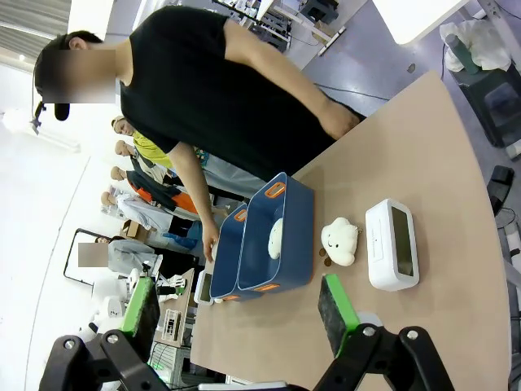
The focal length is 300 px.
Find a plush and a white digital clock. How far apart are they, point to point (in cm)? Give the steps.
Plush: at (339, 236), depth ~ 55.3 cm
White digital clock: at (389, 228), depth ~ 41.2 cm
Gap in the image plane ~ 5.0 cm
Depth gap = 55.3 - 41.2 = 14.1 cm
Straight-line distance = sqrt(gap in the image plane**2 + depth gap**2) = sqrt(5.0**2 + 14.1**2) = 15.0 cm
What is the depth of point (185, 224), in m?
3.734
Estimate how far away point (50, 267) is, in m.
4.009
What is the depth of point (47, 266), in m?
3.923
